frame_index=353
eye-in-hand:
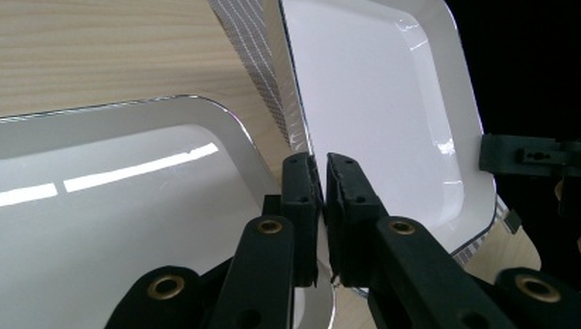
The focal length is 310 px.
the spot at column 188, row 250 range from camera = 15.8 centimetres.
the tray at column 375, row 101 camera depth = 17.7 centimetres.
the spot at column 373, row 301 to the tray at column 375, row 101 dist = 12.9 centimetres.
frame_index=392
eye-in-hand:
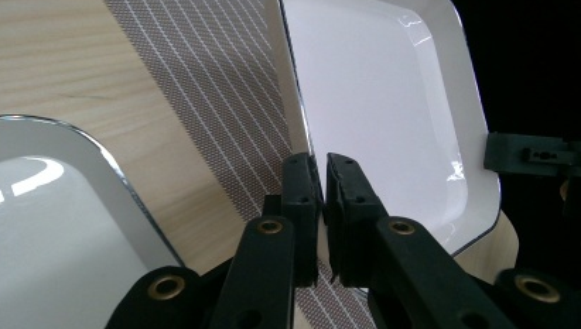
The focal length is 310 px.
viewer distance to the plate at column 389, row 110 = 18.3 centimetres.
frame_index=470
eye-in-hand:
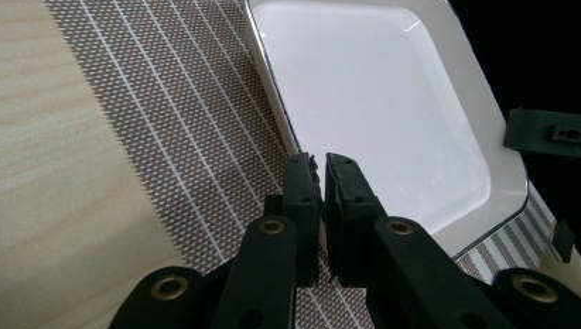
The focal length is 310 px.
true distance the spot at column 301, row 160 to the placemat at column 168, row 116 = 6.4 centimetres.
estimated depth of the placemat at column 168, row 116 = 12.7 centimetres.
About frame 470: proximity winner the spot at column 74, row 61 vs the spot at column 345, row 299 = The spot at column 74, row 61.
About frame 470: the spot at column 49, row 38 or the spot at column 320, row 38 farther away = The spot at column 320, row 38.
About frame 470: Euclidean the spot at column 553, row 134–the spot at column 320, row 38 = 14.0 centimetres.
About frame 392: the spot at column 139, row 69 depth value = 18.6 centimetres.
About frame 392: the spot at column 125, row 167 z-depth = 15.5 centimetres.
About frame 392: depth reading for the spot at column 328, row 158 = 10.3 centimetres.
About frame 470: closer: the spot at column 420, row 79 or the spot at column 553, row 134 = The spot at column 553, row 134.
